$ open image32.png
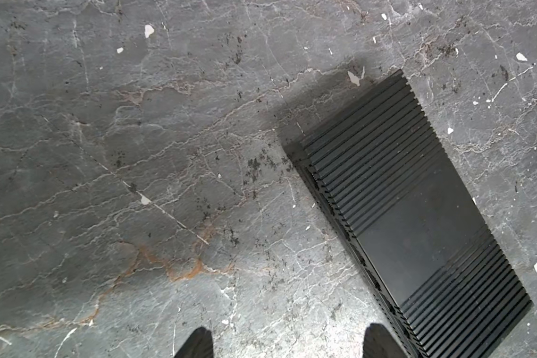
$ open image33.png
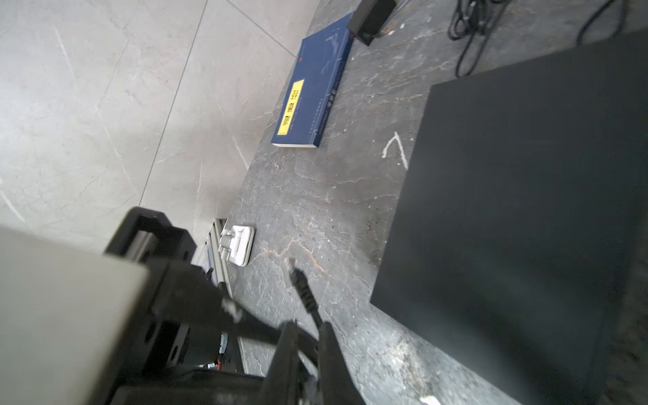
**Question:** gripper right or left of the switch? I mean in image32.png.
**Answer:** left

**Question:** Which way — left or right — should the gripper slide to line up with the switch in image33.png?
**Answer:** right

